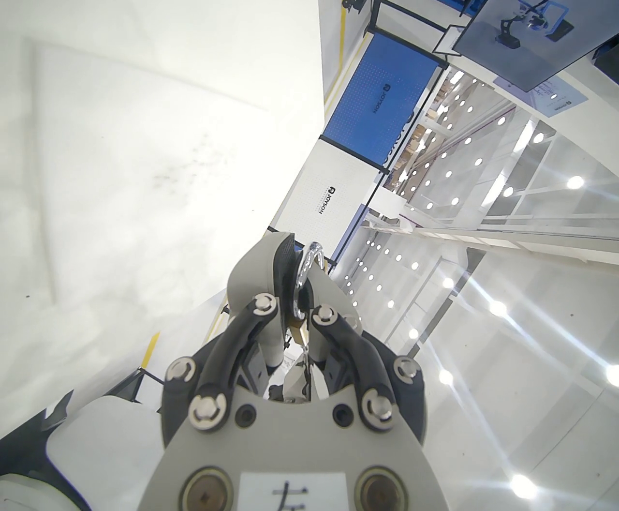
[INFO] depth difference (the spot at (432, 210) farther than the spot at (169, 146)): 8.47 m
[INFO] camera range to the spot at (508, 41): 1.60 m
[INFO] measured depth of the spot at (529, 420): 5.09 m
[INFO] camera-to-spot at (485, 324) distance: 6.58 m
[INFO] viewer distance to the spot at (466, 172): 7.49 m
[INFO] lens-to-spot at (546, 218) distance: 5.15 m
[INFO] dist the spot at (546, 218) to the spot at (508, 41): 5.58 m
